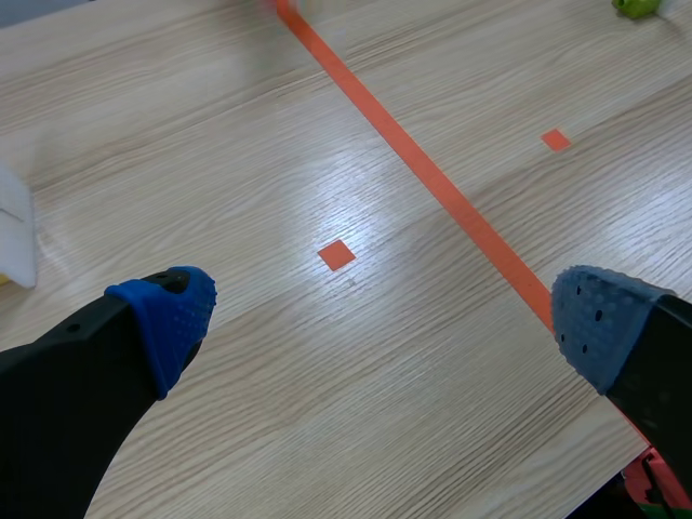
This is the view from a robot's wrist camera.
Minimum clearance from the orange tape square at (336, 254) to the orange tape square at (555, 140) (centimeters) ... 19
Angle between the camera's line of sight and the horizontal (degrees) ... 65
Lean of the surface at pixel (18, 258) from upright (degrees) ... 8
